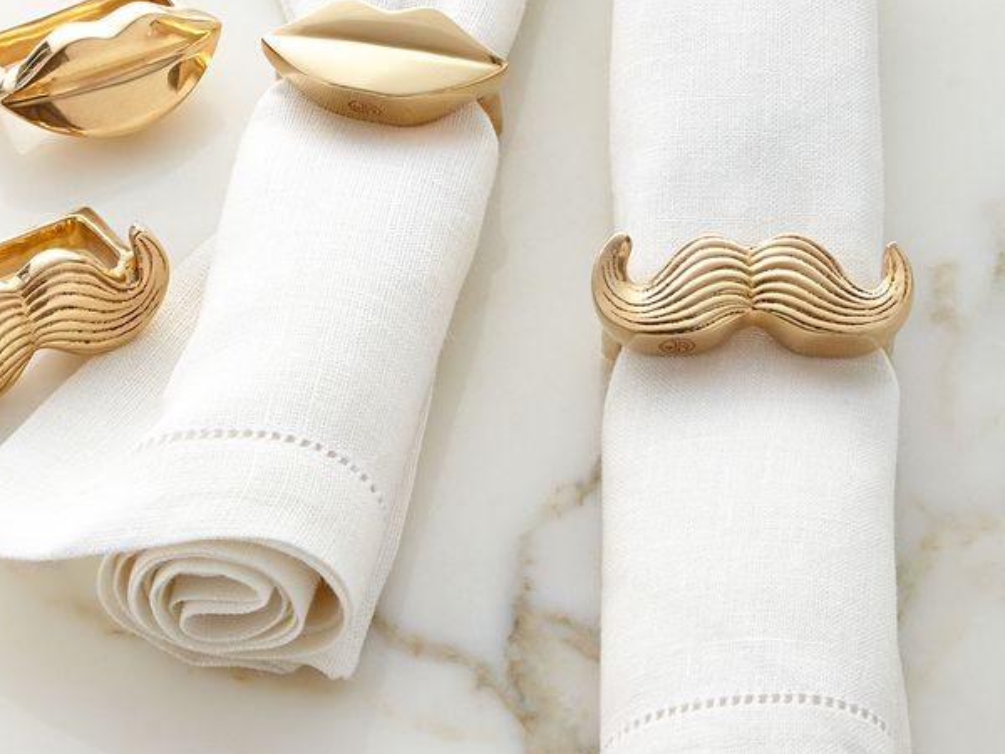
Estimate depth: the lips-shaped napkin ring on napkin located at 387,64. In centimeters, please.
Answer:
60.5
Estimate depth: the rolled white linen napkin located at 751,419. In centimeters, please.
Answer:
55.3
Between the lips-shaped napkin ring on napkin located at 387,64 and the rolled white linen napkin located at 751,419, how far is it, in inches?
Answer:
4.5
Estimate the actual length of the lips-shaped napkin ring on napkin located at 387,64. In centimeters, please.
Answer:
5.3
